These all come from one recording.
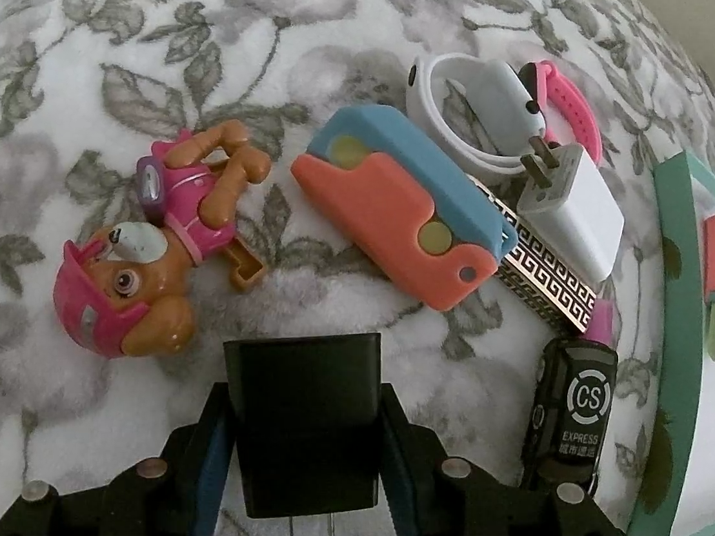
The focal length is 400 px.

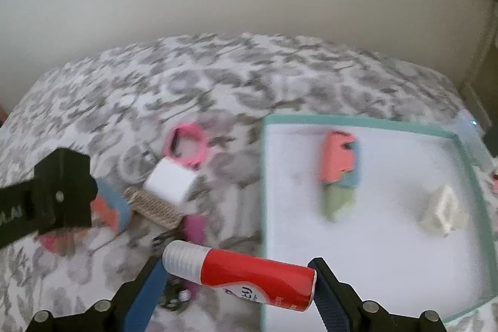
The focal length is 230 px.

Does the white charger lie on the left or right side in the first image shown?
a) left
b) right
b) right
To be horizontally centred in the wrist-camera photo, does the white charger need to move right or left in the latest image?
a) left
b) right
b) right
